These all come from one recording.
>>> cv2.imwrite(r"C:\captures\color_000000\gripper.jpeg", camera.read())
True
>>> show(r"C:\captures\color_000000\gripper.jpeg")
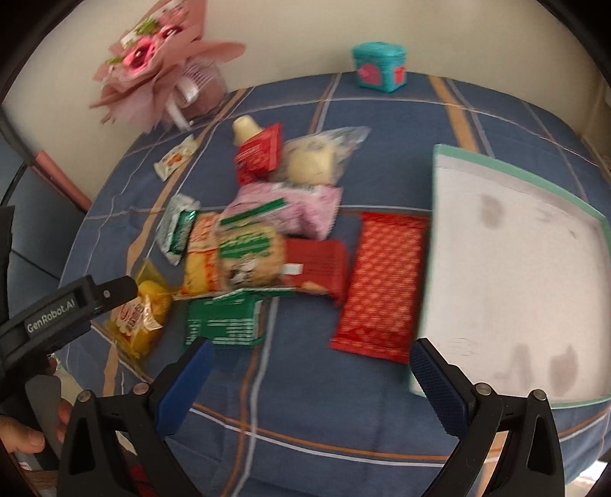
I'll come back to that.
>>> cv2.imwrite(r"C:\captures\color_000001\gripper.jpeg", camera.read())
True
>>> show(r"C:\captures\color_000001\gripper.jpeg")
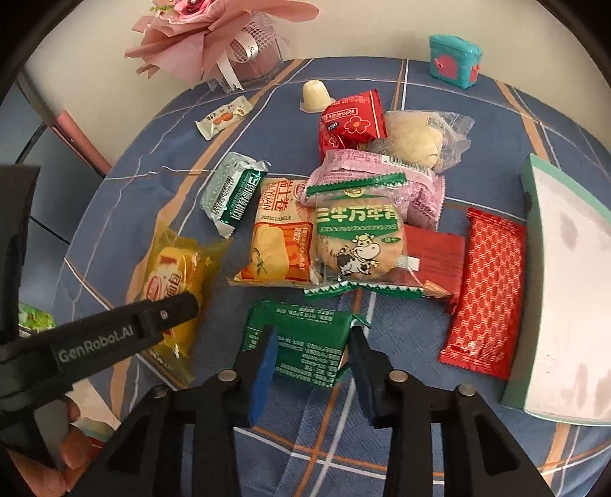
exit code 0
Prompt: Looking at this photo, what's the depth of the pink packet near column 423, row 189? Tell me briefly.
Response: Around 13.3 centimetres.

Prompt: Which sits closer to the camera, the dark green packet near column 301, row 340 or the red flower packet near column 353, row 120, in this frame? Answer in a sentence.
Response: The dark green packet is nearer the lens.

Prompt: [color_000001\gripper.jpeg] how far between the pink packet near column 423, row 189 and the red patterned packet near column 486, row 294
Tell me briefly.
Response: Roughly 8.3 centimetres.

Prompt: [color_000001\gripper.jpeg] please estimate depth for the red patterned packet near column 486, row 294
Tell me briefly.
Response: Around 12.5 centimetres.

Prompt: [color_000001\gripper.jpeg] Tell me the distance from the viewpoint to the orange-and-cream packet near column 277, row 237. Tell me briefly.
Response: Estimated at 14.3 centimetres.

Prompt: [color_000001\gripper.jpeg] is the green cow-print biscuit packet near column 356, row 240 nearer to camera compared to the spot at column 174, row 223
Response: yes

